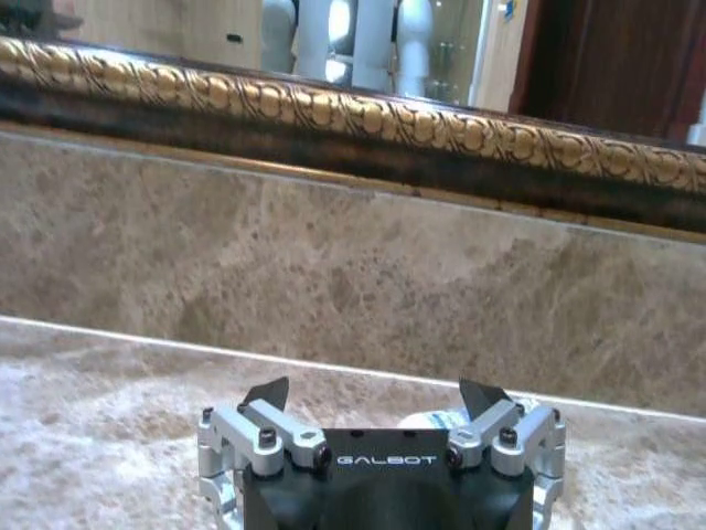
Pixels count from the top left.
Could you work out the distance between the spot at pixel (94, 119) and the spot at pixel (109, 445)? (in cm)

19.1 cm

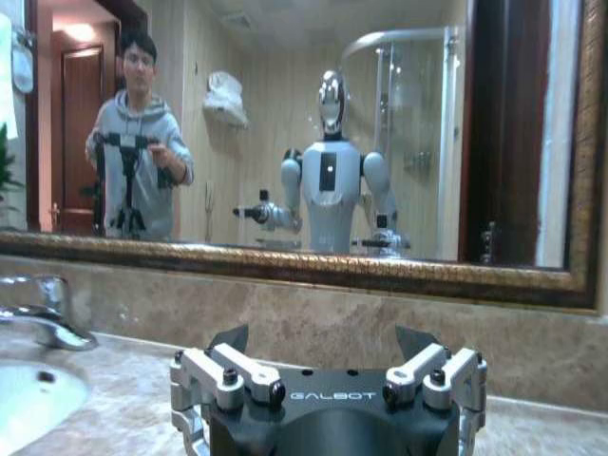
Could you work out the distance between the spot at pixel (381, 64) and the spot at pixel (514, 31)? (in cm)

91.5 cm

